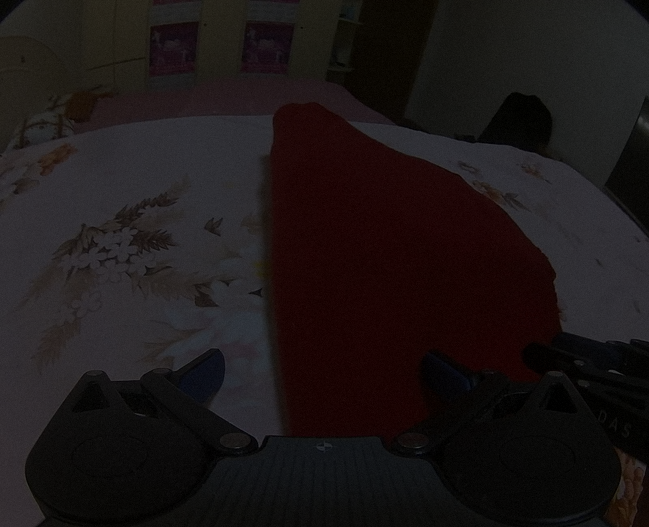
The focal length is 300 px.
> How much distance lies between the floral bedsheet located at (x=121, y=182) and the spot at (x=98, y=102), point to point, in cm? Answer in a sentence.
I get 184.8 cm.
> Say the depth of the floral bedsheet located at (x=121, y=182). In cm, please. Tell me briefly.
Looks like 23.6 cm.
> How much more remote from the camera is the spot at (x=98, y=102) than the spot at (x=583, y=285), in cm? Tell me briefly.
Around 95.6 cm, I think.
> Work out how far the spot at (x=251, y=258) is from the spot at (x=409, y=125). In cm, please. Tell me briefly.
~350.5 cm
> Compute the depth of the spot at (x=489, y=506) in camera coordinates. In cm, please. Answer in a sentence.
Its depth is about 3.8 cm.
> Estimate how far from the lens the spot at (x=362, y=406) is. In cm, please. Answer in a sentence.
It's roughly 12.1 cm from the lens.
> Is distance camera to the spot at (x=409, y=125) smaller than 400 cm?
yes
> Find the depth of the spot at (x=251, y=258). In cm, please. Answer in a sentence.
It's about 20.1 cm away.
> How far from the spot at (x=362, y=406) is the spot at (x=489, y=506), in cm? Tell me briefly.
Approximately 8.5 cm.
